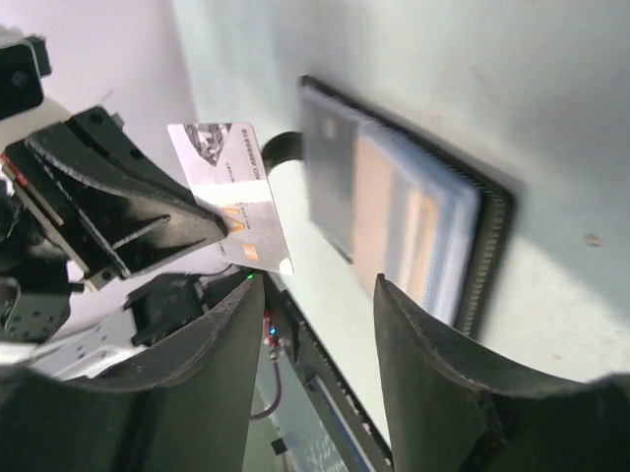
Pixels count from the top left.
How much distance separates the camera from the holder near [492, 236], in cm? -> 14.2 centimeters
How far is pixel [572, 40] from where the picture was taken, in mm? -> 105 millimeters
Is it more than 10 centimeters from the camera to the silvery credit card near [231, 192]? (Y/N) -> Y
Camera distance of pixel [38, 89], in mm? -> 259 millimeters
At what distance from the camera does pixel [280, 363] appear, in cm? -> 60.0 centimeters
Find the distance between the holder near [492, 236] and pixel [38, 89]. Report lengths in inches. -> 10.7 inches
